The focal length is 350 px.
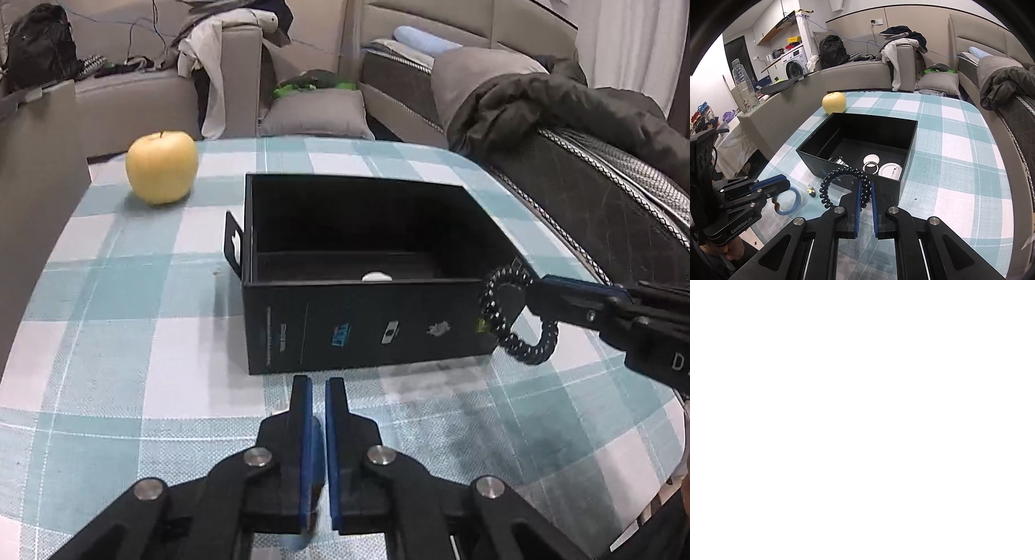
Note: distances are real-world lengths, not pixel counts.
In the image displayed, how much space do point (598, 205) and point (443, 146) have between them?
1.953 feet

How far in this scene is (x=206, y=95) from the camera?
1.06 metres

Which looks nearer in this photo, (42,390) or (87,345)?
(42,390)

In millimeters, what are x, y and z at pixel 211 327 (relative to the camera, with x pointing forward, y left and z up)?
(215, 87, -31)

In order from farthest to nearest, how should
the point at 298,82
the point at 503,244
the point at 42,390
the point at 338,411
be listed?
the point at 298,82 > the point at 503,244 > the point at 42,390 > the point at 338,411

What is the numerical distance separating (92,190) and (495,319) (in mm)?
424

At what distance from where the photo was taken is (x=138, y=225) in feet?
0.94

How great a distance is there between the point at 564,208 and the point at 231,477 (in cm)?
81.8

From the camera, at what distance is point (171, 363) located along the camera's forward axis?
7.43 inches

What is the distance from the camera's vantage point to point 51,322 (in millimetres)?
187

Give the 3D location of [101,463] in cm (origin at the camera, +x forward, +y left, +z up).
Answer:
(13.1, 12.6, -9.6)

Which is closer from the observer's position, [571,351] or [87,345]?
[87,345]

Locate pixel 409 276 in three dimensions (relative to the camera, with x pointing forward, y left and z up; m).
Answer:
(0.286, -0.053, 0.004)

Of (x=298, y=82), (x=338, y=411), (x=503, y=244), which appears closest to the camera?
(x=338, y=411)

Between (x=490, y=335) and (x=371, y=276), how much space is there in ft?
0.34

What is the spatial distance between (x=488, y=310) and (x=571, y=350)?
188 millimetres

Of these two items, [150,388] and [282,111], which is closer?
[150,388]

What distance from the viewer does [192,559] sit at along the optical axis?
0.136 feet

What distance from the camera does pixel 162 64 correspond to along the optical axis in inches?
40.08

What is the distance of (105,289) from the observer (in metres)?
0.22

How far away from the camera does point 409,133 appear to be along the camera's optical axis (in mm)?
1249

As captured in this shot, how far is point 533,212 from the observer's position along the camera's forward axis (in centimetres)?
73.4

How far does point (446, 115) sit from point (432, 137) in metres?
0.26
